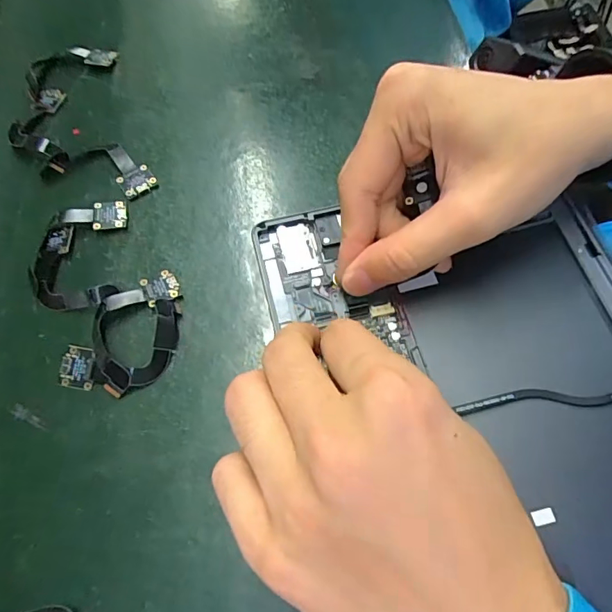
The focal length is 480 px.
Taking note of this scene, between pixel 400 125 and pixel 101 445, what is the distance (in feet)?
0.660

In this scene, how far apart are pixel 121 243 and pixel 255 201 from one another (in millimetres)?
83

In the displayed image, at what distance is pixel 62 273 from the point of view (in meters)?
0.274

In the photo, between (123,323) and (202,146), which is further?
(202,146)

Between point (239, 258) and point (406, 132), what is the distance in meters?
0.122

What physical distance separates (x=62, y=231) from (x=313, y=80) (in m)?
0.194

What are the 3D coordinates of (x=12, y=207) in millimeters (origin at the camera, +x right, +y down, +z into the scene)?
(-184, -62, 301)

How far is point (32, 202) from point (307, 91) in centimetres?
19.4

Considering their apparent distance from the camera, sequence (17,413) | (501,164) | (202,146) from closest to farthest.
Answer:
(501,164), (17,413), (202,146)

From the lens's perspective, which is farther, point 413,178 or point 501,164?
point 413,178

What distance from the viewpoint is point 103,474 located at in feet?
0.744

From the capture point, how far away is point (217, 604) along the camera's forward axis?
0.204m

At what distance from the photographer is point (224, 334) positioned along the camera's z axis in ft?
0.842

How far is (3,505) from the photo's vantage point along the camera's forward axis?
22.3cm

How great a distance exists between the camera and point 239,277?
0.272 metres

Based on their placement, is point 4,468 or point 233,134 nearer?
point 4,468

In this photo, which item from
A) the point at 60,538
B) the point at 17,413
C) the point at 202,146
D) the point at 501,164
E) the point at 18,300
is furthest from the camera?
the point at 202,146

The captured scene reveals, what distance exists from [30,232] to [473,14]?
63.2cm

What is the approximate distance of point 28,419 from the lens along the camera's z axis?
24.1cm

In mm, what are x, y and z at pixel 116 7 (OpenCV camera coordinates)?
(-150, -236, 378)

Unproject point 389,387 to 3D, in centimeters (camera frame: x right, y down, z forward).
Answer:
(2.3, 2.2, 13.2)

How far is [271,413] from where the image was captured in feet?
0.507

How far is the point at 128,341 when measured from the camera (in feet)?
0.842
